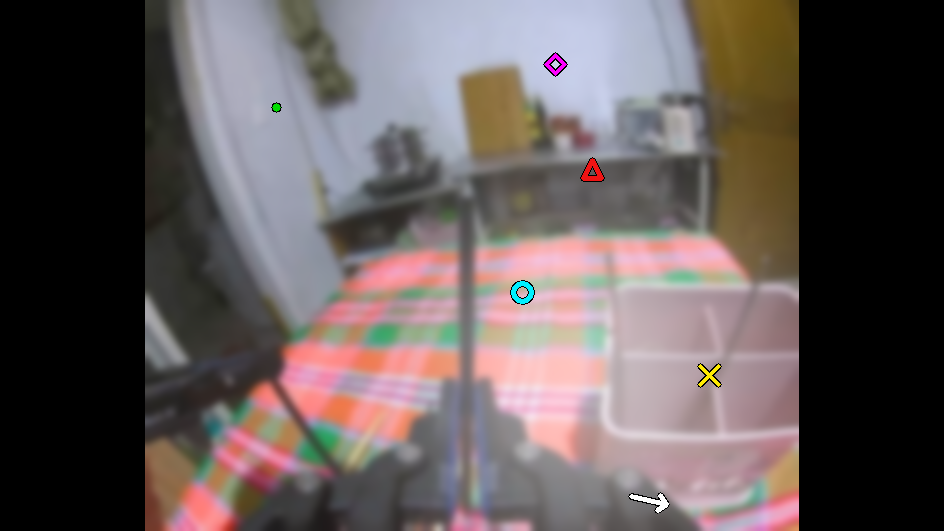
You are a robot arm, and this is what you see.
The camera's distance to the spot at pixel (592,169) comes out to 1.46 m.
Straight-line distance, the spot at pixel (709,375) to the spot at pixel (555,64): 1.60 m.
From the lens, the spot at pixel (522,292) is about 0.45 m away.
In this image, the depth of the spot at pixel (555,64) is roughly 1.33 m.
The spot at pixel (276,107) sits 1.15 m from the camera.
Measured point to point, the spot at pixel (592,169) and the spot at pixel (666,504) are 1.59 m apart.
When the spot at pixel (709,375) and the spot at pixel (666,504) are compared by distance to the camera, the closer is the spot at pixel (666,504).
